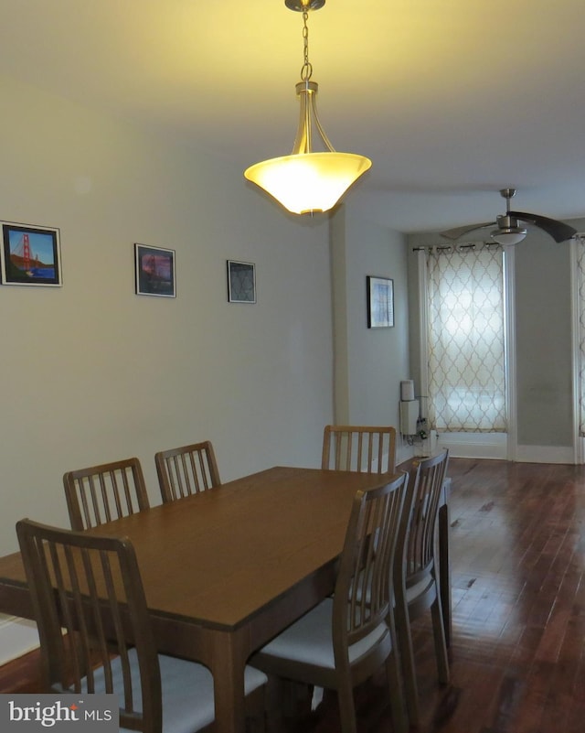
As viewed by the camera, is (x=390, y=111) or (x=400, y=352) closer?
(x=390, y=111)

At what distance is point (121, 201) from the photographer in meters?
3.40

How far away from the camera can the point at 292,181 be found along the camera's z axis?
7.02 feet

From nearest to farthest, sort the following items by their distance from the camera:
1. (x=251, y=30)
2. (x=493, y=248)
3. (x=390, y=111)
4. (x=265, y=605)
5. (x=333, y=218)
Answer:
(x=265, y=605) < (x=251, y=30) < (x=390, y=111) < (x=333, y=218) < (x=493, y=248)

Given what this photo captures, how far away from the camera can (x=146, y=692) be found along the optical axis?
154cm

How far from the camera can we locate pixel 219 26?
239 cm

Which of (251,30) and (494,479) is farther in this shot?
(494,479)

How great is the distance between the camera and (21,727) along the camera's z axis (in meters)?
1.79

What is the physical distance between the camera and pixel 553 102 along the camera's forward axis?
3.20m

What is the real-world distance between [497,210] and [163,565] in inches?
197

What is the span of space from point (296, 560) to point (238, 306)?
103 inches

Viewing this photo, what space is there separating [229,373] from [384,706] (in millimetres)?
2265

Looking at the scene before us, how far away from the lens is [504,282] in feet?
22.4

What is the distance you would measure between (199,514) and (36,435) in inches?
38.2

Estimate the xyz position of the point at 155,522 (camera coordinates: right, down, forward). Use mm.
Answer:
(-485, 552, 2348)

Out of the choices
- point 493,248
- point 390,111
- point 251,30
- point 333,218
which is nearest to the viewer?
point 251,30

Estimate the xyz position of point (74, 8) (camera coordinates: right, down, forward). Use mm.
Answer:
(-732, -1200, 2219)

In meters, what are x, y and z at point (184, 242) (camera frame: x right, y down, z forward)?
(-0.63, -0.72, 3.85)

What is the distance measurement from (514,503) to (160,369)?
124 inches

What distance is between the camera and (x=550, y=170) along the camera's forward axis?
4.53 m

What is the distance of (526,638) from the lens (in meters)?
2.96

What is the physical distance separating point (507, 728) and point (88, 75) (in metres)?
3.00

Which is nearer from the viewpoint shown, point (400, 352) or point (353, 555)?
point (353, 555)
